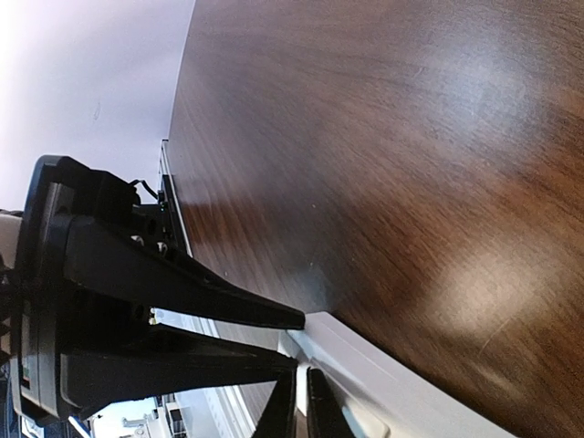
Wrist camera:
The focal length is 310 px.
### Say which is more distant from the camera: the surface at (189, 98) or the surface at (89, 193).
The surface at (189, 98) is the farther one.

### Say whether the surface at (136, 124) is located less than 90 cm from the camera that shot this.
yep

### How far is the surface at (316, 141) from where the picture was taken? [cm]
12.9 cm from the camera.

### How far apart, point to point, are the surface at (316, 141) and the surface at (208, 66)? [cm]
Around 22.1 cm.

### Given 10 cm, is the surface at (200, 161) nearer the camera than that?
nope

### Estimate the distance from the camera to the surface at (482, 79). [cm]
I'd say 6.5 cm.

